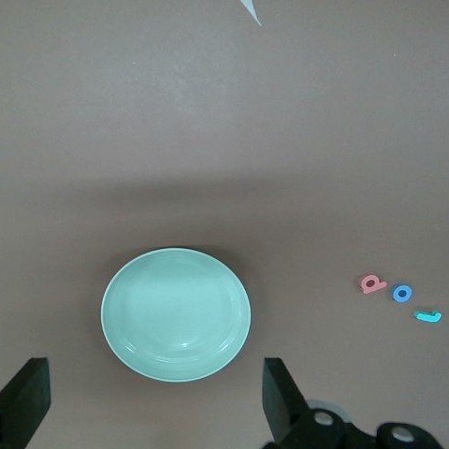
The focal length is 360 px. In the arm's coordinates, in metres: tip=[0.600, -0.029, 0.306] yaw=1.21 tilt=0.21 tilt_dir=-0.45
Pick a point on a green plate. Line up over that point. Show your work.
Green plate: pixel (175, 306)
Going straight down, the gripper lands at: (175, 205)
Gap right in the image ≈ -0.003 m
Gap up in the image ≈ -0.141 m
Image right, in the arm's axes = (cos(yaw), sin(yaw)) = (cos(1.21), sin(1.21)) = (0.353, 0.936)
Image up, in the arm's axes = (-sin(yaw), cos(yaw)) = (-0.936, 0.353)
Move = gap right × image right + gap up × image up = -0.003 × (0.353, 0.936) + (-0.141) × (-0.936, 0.353) = (0.131, -0.053) m
Target = tip + move = (0.600, -0.029) + (0.131, -0.053) = (0.731, -0.082) m
Length of the move = √(0.131² + (-0.053)²) = 0.141 m
Lined up already (within 0.02 m)? 0.141 ≥ 0.02, so no
